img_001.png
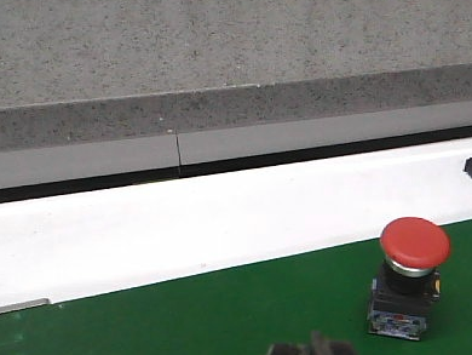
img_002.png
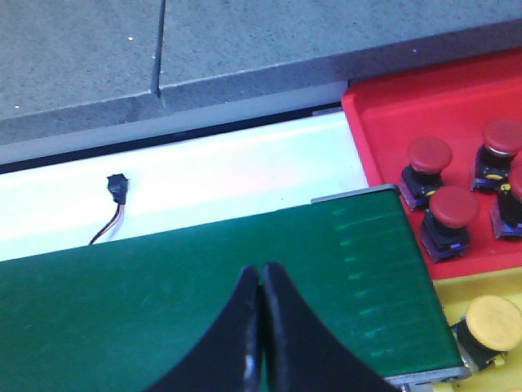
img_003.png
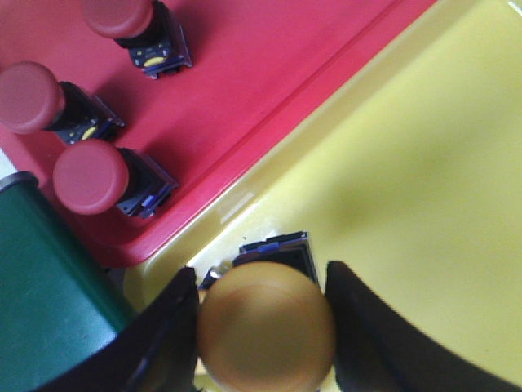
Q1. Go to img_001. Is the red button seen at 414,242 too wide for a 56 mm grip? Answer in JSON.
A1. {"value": false}

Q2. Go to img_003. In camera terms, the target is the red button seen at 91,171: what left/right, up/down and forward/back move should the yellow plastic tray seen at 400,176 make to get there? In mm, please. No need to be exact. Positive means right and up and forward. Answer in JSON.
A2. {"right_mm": -174, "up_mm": 1, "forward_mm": -57}

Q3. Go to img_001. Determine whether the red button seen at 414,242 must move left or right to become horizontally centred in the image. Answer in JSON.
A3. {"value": "left"}

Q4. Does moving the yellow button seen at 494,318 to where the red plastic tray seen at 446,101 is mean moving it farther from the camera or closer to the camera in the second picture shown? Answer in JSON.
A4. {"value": "farther"}

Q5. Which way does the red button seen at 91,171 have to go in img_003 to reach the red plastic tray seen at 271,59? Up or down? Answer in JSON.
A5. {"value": "up"}

